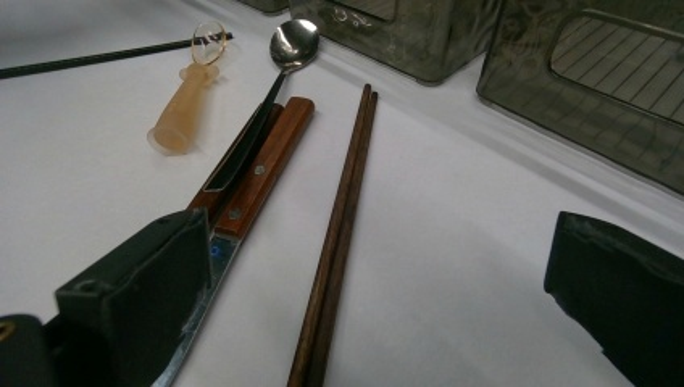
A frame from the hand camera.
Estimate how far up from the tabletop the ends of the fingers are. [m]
0.041 m
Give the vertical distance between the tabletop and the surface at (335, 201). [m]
0.000 m
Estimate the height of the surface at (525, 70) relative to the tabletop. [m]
0.029 m
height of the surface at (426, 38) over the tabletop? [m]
0.029 m
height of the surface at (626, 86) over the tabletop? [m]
0.015 m
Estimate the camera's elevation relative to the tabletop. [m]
0.132 m
